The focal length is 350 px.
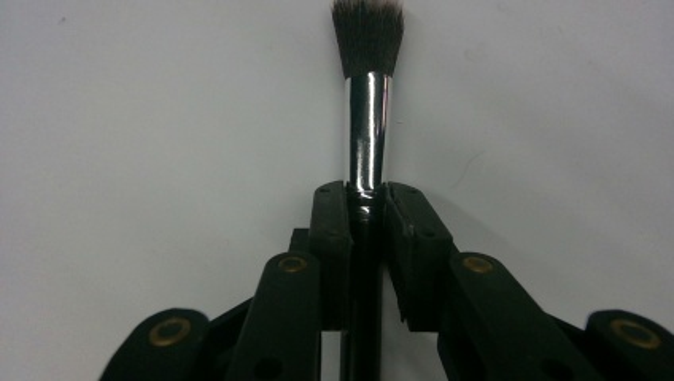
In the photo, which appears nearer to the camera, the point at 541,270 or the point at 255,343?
the point at 255,343

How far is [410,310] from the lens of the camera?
0.233 ft

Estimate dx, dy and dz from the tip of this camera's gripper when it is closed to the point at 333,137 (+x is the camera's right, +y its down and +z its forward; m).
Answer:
(-0.010, -0.024, 0.003)

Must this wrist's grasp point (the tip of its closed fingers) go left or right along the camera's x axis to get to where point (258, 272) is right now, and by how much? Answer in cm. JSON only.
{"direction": "left", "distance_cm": 3.4}

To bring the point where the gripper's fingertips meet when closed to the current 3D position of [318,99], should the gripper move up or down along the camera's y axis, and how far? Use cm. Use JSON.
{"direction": "up", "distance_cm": 3.8}

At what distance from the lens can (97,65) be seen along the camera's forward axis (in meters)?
0.126

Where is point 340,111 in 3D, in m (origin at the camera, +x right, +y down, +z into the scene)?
(0.002, -0.026, 0.117)

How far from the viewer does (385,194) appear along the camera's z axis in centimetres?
8.7

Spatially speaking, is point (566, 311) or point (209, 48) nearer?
point (566, 311)

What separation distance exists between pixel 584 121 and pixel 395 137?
61mm

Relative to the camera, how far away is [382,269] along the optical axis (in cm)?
8.6

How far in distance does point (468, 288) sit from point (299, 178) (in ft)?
0.221

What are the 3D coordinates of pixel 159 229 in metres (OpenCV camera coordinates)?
(-0.059, 0.013, 0.114)

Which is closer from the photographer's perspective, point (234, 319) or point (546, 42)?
point (234, 319)

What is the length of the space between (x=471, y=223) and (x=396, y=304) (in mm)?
38

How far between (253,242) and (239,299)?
0.018 meters

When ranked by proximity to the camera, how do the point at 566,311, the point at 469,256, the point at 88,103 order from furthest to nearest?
the point at 88,103
the point at 566,311
the point at 469,256

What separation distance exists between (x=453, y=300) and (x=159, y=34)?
13.2 centimetres

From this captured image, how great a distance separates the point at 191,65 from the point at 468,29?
0.321ft

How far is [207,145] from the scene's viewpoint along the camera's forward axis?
118 millimetres

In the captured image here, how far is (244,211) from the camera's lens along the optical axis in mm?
113

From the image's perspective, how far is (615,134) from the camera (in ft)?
0.358

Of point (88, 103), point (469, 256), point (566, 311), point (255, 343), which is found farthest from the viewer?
point (88, 103)

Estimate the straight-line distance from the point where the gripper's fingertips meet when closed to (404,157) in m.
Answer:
0.022

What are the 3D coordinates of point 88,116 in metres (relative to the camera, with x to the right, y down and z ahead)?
(-0.089, -0.026, 0.123)

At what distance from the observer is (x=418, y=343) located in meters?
0.103

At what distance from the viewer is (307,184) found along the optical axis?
0.372ft
